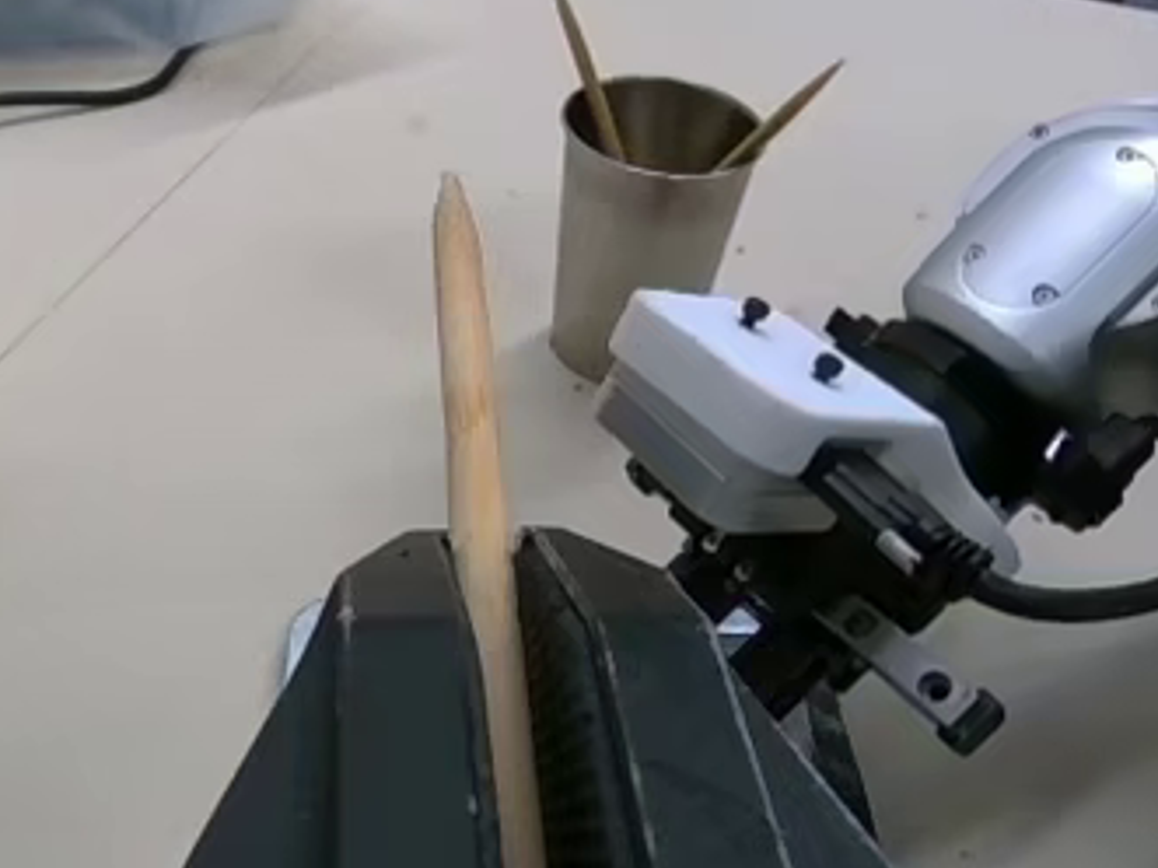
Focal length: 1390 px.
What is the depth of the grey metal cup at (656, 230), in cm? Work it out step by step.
Actual span ≈ 5.1 cm
Opposite edges: (563, 225), (730, 234)
Span in the image = sqrt((730 - 563)^2 + (234 - 225)^2) = 167 px
Depth = focal length * actual span / span in the image = 1390 * 5.1 / 167 = 42.4 cm
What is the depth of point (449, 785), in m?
0.07
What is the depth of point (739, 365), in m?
0.25
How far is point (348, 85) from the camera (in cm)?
60.5
